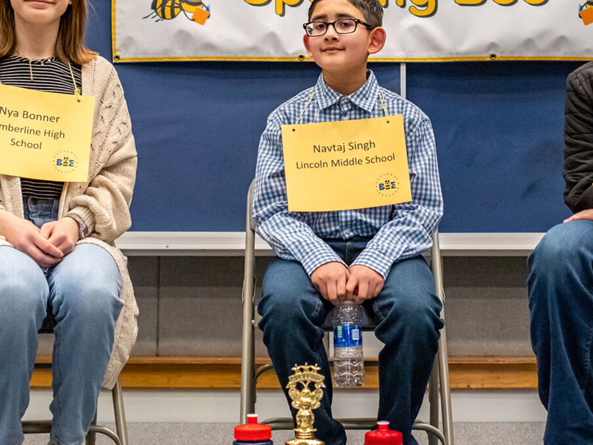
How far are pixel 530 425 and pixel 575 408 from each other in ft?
4.86

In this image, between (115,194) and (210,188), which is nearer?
(115,194)

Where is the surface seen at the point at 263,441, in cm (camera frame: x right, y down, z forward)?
(-6, 37, 151)

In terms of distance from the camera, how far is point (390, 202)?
2.11 metres

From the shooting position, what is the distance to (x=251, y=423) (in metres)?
1.58

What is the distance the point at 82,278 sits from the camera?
1918 mm

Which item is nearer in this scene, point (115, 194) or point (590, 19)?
point (115, 194)

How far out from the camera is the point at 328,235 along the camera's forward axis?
2168mm

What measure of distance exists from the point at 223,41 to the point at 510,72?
1048 mm

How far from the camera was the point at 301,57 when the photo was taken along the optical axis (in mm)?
3249

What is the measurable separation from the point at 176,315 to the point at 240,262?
1.01ft

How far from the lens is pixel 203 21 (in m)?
3.25

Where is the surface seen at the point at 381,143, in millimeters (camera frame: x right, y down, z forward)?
(205, -190, 2145)

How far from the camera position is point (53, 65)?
2236 mm

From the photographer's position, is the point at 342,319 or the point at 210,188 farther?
the point at 210,188

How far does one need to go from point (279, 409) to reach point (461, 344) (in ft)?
2.37

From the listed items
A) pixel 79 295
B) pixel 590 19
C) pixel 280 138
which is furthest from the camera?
pixel 590 19

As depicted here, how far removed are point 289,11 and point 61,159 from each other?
138 cm

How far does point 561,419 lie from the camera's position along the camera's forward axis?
69.6 inches

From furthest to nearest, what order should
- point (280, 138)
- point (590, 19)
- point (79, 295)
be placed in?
point (590, 19)
point (280, 138)
point (79, 295)

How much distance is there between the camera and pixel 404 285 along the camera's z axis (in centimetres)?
193

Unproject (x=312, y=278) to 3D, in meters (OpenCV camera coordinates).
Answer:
(0.04, 0.12, 1.94)

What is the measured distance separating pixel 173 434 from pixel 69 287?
4.10 feet
